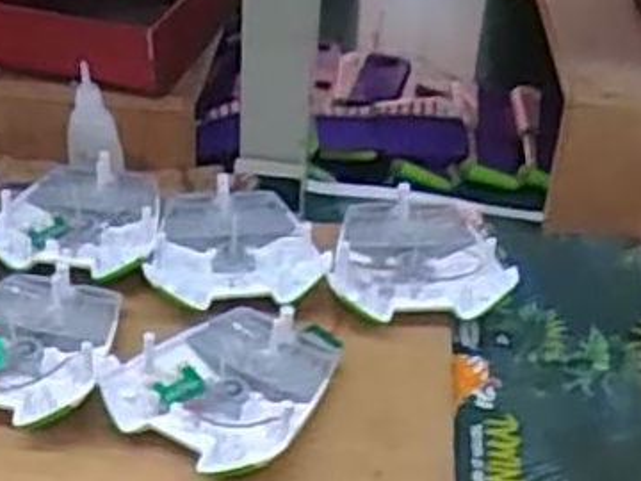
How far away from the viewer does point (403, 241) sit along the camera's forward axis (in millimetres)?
650

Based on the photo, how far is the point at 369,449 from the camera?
0.538 metres

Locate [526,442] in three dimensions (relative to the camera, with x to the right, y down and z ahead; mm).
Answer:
(103, 101, 553)

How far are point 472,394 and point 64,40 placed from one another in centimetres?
31.6

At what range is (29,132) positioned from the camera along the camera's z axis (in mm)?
713

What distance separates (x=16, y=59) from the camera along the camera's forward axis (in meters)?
0.685

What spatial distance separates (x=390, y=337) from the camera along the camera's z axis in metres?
0.600

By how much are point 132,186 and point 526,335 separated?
24.7 centimetres

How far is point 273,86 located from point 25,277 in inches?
9.16

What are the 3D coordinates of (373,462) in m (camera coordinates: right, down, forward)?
(0.025, 0.107, 0.533)

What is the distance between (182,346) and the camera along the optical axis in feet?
1.848

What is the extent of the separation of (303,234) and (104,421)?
173 millimetres

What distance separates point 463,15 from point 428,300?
1.638 feet

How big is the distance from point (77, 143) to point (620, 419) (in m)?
0.361

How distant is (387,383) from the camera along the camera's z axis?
57.5 centimetres

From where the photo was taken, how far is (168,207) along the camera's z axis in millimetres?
662

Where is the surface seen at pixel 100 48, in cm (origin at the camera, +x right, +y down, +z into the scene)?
(-12.9, -11.1, 66.5)

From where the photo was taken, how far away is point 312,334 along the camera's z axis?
587mm
